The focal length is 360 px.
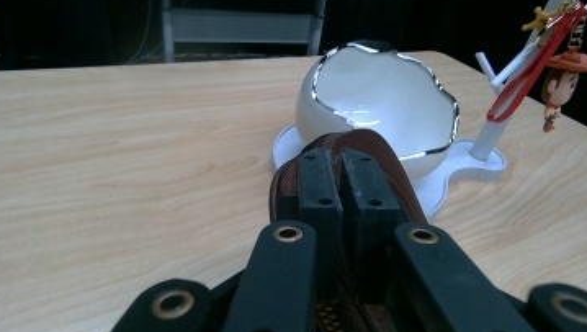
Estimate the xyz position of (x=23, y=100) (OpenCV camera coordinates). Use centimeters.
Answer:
(-27.9, -6.8, 36.4)

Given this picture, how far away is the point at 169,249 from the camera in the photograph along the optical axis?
24.7cm

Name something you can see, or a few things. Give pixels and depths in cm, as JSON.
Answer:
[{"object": "small cowboy charm", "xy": [564, 79], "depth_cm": 30.2}]

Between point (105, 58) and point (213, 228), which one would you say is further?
point (105, 58)

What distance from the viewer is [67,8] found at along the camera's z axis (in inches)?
53.99

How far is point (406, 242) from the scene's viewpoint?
68 mm

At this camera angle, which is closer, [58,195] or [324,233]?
[324,233]

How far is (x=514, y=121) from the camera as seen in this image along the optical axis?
1.650 ft

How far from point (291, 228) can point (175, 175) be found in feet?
0.836

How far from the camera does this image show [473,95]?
56.1 cm

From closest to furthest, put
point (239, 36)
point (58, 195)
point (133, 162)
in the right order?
point (58, 195)
point (133, 162)
point (239, 36)

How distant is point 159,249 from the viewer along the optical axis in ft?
0.808

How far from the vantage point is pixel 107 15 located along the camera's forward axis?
4.470 ft

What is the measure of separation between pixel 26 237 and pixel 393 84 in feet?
1.024

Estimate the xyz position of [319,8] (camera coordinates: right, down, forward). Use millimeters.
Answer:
(130, -780, 1734)

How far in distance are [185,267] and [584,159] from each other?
492 millimetres

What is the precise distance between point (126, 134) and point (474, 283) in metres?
0.348

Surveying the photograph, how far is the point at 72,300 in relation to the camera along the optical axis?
0.210m
